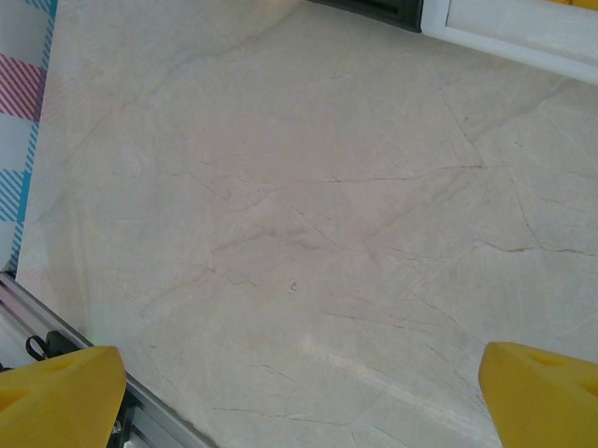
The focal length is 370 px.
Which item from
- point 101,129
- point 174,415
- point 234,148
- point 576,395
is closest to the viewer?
point 576,395

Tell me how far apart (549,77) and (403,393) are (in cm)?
21.1

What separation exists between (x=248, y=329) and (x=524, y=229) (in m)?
0.222

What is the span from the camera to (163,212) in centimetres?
38.6

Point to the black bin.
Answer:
(374, 9)

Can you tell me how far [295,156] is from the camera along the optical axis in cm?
29.7

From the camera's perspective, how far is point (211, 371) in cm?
33.9

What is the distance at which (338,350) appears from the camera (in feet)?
0.883

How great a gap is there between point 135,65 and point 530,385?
480 mm

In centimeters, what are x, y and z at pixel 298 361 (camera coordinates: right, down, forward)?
(0.3, 10.7, 28.8)

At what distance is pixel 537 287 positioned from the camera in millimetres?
204

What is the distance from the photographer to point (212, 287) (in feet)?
1.125

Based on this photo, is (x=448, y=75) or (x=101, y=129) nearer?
(x=448, y=75)

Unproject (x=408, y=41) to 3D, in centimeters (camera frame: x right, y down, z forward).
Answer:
(7.8, -12.6, 25.0)

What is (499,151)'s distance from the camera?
0.217m

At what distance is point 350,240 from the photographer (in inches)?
10.53

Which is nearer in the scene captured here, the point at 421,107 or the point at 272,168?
the point at 421,107

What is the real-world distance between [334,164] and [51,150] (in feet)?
1.551
